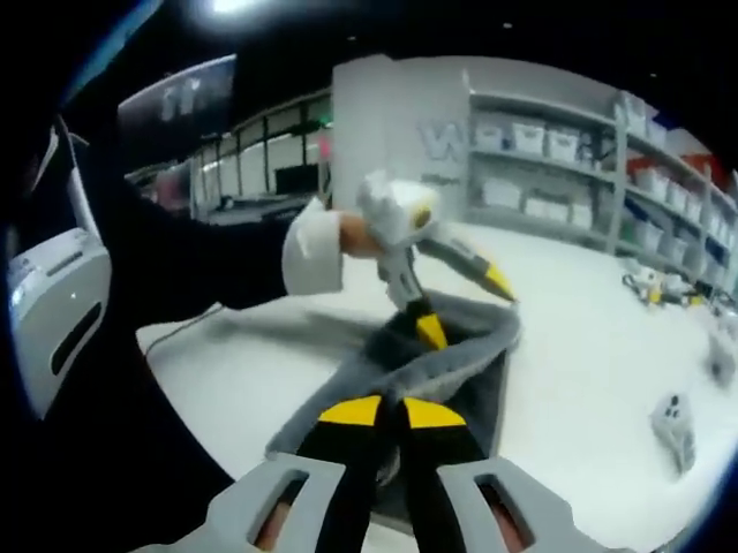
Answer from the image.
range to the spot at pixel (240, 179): 4075 millimeters
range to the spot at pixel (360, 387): 259 millimeters
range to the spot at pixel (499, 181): 1995 millimeters
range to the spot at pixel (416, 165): 2600 millimeters
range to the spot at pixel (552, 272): 589 millimeters
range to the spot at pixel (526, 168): 2112 millimeters
